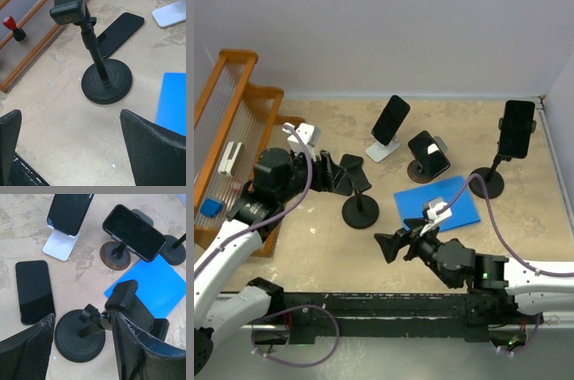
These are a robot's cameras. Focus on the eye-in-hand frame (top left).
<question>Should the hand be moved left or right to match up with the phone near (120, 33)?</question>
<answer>Right.</answer>
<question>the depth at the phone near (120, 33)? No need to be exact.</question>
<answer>42 cm.</answer>
